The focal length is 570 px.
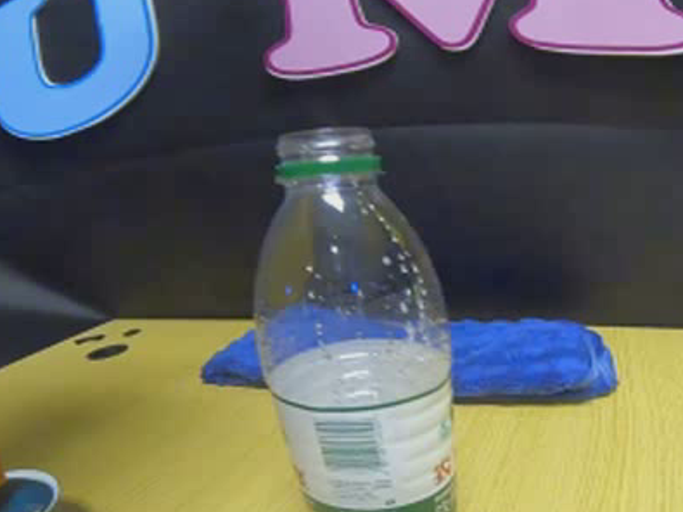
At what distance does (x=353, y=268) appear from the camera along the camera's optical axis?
0.551 ft

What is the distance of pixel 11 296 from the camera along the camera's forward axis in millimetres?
719

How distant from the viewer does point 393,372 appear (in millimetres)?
170

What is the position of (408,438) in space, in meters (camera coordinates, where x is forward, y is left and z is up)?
(0.174, -0.022, -0.066)

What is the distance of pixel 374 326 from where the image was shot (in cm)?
16.8

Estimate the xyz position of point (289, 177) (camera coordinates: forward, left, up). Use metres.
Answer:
(0.175, 0.016, 0.028)

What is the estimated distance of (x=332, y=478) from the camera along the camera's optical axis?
178 millimetres

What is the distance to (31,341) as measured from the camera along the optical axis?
0.732m

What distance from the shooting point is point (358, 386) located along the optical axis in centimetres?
16.8

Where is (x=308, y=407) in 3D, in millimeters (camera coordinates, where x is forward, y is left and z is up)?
(173, 11, -53)

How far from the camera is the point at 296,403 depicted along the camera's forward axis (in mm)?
176

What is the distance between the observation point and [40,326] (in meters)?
0.732
